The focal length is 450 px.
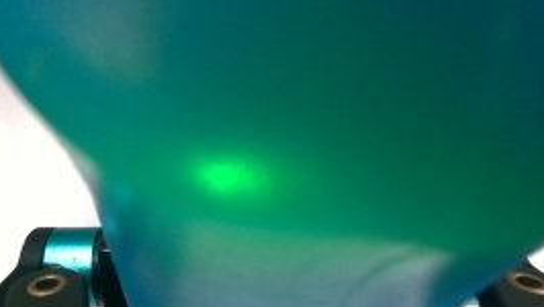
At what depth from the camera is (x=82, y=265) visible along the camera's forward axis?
0.08 metres

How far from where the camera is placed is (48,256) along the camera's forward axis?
0.254 feet

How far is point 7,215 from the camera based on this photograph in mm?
239

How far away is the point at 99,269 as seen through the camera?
81 millimetres

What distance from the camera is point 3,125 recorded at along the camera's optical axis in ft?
0.91

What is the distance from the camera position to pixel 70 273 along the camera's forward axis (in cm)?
7.0

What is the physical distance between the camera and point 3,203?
0.24 metres

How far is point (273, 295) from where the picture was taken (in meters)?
0.06

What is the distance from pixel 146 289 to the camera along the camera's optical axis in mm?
67

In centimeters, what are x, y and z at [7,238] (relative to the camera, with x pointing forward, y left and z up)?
(23.0, 14.8, -4.7)
